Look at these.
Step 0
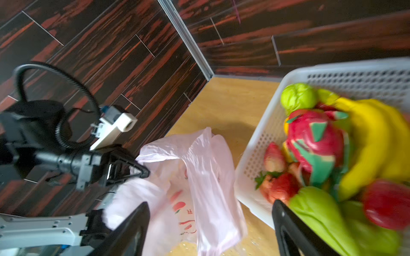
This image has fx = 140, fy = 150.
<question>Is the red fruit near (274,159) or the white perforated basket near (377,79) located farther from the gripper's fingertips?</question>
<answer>white perforated basket</answer>
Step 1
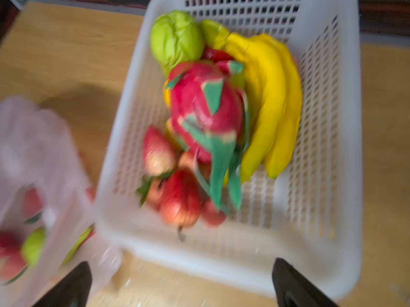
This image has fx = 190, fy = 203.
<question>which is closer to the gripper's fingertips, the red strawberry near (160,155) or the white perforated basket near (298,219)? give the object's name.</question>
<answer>red strawberry</answer>
